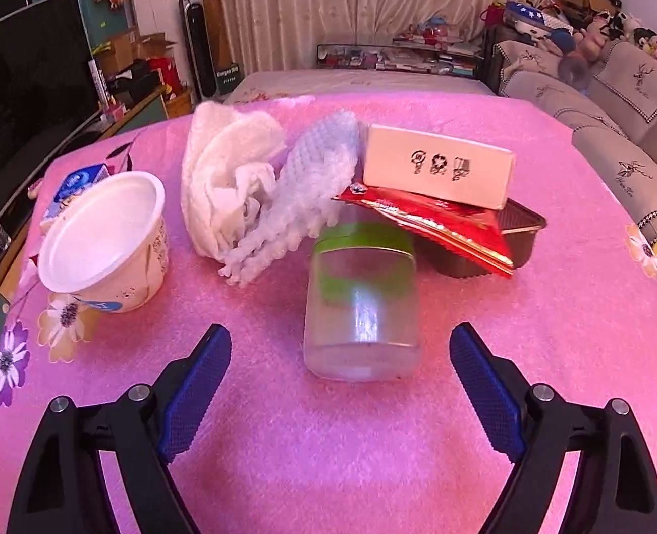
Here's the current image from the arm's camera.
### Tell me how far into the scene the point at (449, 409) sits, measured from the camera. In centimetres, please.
approx. 12.8 centimetres

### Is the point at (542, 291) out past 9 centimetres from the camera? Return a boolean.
true

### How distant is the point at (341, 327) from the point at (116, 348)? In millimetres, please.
approx. 138 millimetres

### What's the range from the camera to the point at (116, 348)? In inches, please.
approx. 5.8 inches

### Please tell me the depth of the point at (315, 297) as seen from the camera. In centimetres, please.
approx. 12.6 centimetres

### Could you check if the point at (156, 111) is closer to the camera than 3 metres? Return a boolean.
true

